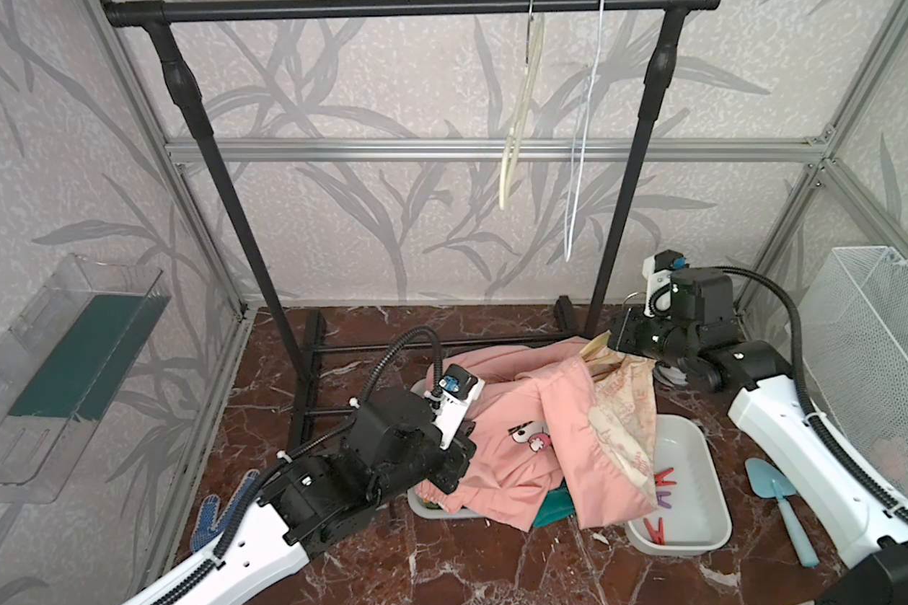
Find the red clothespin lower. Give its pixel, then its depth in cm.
(655, 534), 88.2 cm
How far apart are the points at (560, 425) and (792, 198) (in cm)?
73.0
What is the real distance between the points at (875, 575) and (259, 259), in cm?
82.4
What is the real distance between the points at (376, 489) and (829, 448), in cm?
42.8
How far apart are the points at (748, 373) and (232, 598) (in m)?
0.532
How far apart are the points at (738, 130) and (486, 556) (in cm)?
87.2
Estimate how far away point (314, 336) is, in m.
1.135
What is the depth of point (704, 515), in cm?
91.1
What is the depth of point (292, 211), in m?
1.085
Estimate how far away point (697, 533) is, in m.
0.888
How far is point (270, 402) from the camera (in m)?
1.072
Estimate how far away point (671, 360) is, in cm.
66.0
